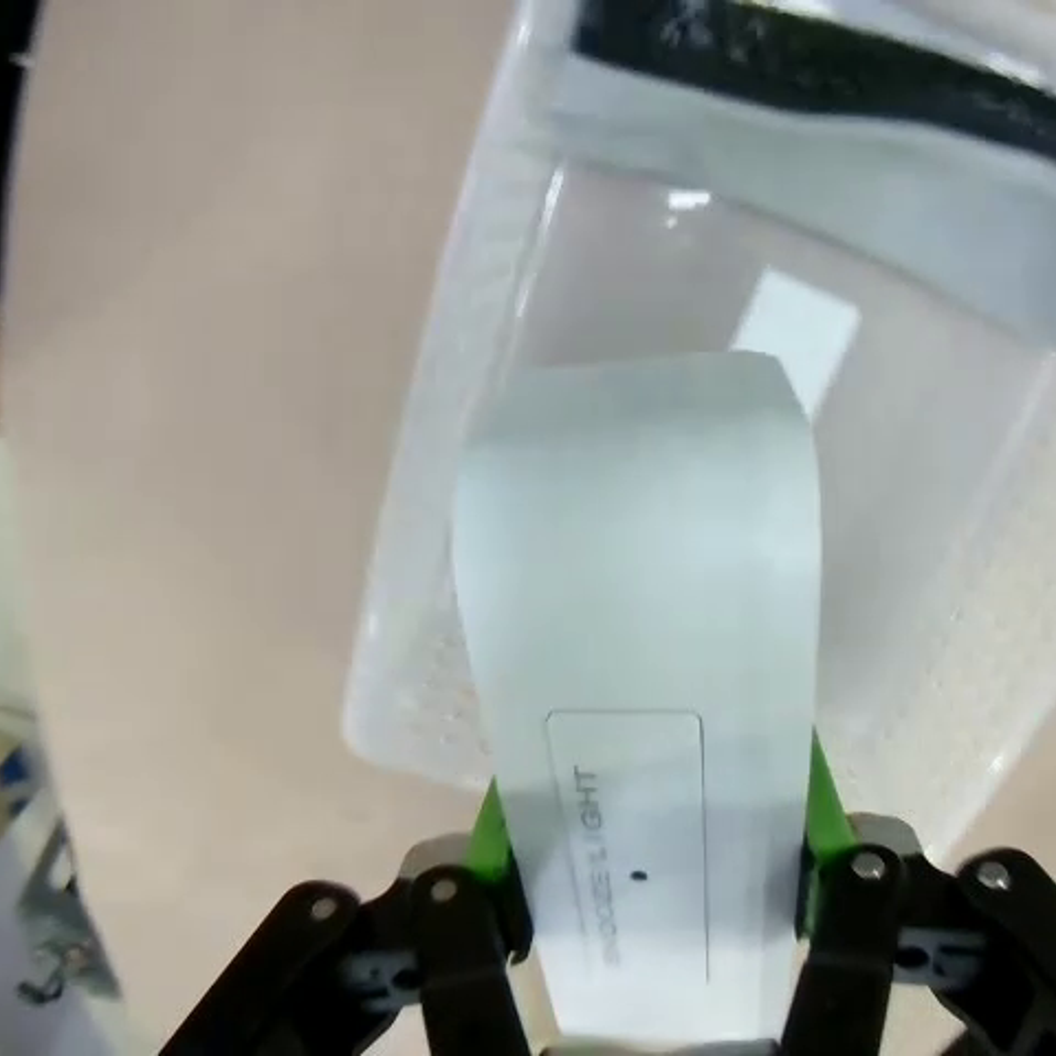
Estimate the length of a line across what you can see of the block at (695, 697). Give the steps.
Actual span ~ 4.6 cm
Edge pixels: (478, 697), (815, 697)
Apparent span = 815 - 478 = 337 px
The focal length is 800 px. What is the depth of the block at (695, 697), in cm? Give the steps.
Depth = focal length * actual span / apparent span = 800 * 4.6 / 337 = 10.9 cm
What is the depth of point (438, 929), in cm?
9.8
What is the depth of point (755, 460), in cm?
9.5
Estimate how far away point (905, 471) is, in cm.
27.4
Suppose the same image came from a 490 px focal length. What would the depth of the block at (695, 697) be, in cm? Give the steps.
Depth = focal length * actual span / apparent span = 490 * 4.6 / 337 = 6.7 cm
